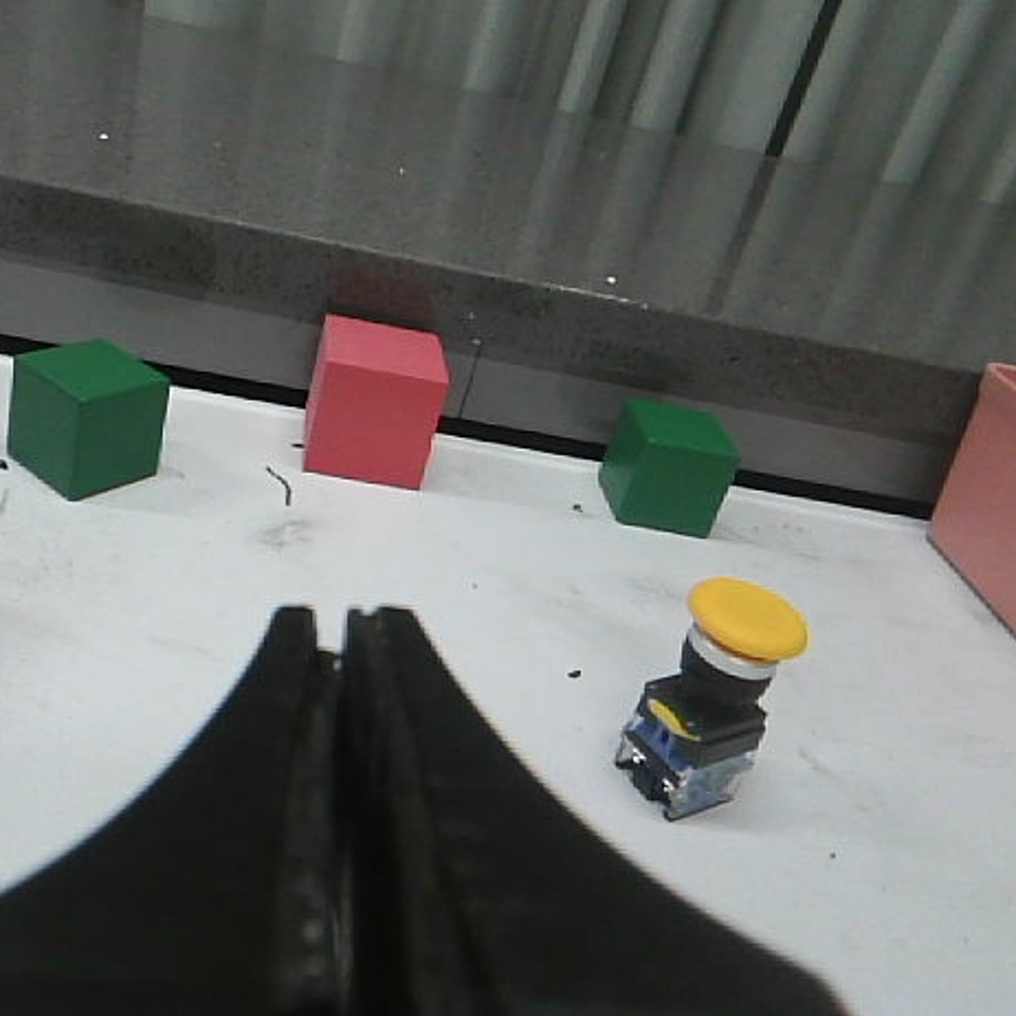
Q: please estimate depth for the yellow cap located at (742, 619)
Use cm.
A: 34.4 centimeters
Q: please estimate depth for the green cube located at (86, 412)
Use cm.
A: 43.8 centimeters
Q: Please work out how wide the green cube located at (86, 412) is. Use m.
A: 0.064 meters
